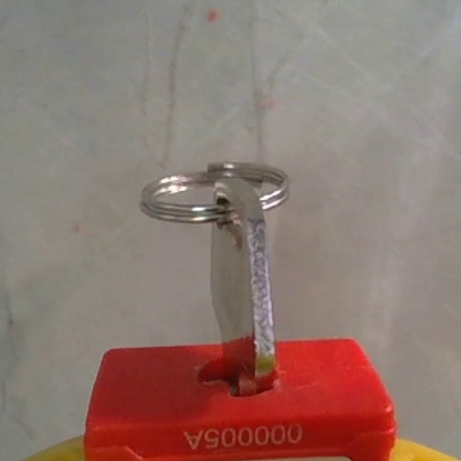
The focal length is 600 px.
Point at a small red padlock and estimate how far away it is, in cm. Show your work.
Pixel: (238, 455)
Edge pixels: (95, 389), (385, 389)
Apparent size = 385 - 95 = 290 px
Real size ≈ 3.7 cm
Depth = focal length * real size / apparent size = 600 * 3.7 / 290 = 7.7 cm
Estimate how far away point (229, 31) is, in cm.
9.8
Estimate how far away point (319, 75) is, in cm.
10.2
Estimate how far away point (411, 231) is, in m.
0.113
